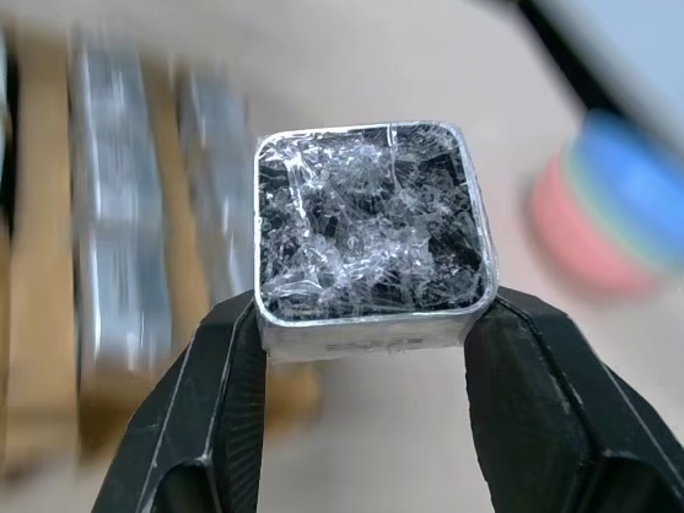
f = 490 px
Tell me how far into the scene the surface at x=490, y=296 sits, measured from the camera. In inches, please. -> Depth: 3.3 inches.
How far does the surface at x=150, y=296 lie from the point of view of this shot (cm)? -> I'd say 15.3 centimetres.
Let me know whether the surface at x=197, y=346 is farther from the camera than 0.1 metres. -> No
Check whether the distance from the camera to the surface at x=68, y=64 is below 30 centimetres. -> Yes
